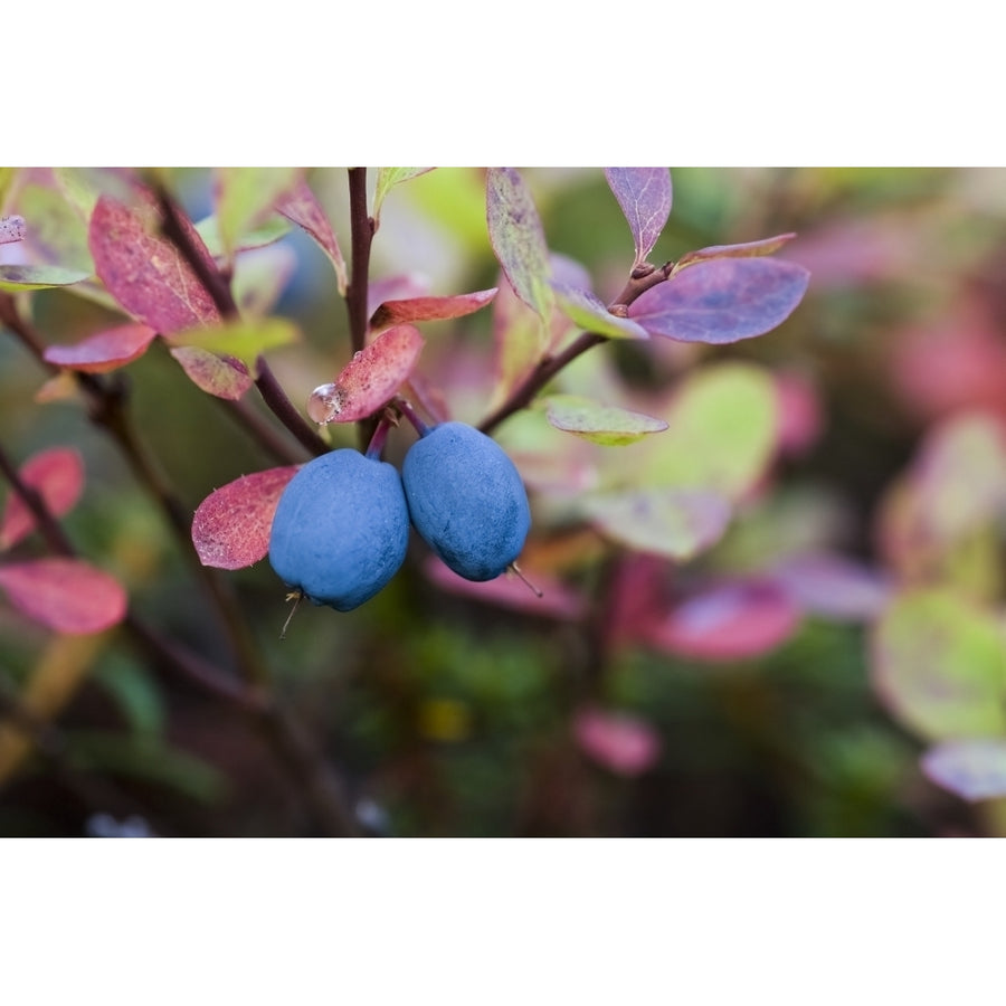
(1) depth from camera for the blueberry at (466, 500)
Give it in inches. Answer in JSON.
Solution: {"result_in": 4.6}
(2) How far into the scene is the green leaf at (519, 239), counting from the camera in inches? Answer in JSON.
Solution: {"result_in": 4.9}
(3) Where along the depth axis is the pair of blueberries at (381, 506), counting from the camera in inches? Answer in JSON.
Solution: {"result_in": 4.6}
(4) How far off is the thin branch at (575, 347) from the pair of blueberries at (381, 506) in inches? Answer in JSON.
Solution: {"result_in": 0.8}
(5) Give an estimate of the distance between the spot at (692, 533) and the green leaf at (519, 239). Give it in inches. Answer in JSON.
Solution: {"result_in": 1.8}
(6) Quick one: depth of the thin branch at (575, 347) in inches? Answer in JSON.
Solution: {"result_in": 5.0}
(7) Depth of the spot at (75, 181) from the viewer in inches? Answer in JSON.
Solution: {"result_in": 5.1}
(8) Measure how far the spot at (75, 181) and the blueberry at (466, 500) are from each other. Give it in inches. Answer in JSON.
Solution: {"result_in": 1.5}
